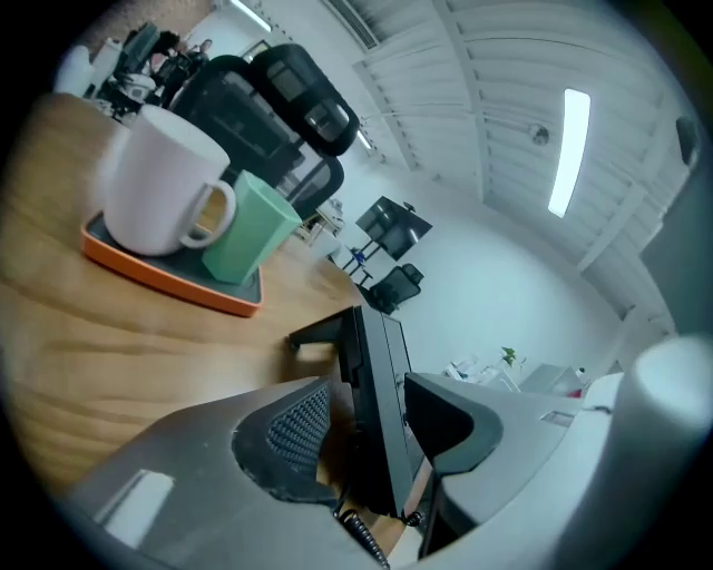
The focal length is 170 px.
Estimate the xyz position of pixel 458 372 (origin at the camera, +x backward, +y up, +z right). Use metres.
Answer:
(-0.993, -0.600, 0.685)

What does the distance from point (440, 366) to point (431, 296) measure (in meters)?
0.828

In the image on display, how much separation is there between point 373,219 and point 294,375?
2.559m

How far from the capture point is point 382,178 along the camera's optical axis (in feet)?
10.722

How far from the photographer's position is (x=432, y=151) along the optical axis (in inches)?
86.58

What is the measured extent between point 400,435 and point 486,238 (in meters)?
2.444

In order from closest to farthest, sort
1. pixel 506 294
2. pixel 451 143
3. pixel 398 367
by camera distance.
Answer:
pixel 398 367 < pixel 506 294 < pixel 451 143

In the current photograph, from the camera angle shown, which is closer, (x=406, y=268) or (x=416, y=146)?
(x=406, y=268)

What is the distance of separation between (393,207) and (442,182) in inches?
45.47

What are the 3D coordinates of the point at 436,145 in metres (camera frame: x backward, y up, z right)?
(-2.015, 2.185, 1.184)

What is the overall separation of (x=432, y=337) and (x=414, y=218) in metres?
1.537

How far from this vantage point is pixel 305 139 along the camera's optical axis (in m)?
0.345

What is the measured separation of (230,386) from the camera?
0.093m

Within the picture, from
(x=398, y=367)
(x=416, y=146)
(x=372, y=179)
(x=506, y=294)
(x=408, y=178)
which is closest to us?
(x=398, y=367)

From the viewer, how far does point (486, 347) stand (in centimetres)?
147.0

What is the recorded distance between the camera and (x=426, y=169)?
2.744 m

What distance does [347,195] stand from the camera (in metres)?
3.661

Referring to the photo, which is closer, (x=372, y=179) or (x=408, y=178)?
(x=408, y=178)

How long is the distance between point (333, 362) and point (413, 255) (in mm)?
2272

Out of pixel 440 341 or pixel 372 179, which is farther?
pixel 372 179

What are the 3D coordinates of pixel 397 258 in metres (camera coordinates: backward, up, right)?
(-2.059, 0.342, 0.471)

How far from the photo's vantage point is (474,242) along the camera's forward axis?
188.8 centimetres

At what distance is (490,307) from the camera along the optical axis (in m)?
1.569
